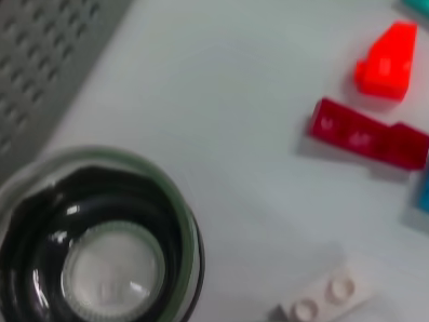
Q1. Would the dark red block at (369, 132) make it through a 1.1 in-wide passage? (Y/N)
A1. Y.

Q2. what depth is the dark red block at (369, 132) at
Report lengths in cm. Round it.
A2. 27

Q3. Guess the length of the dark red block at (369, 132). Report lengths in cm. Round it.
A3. 5

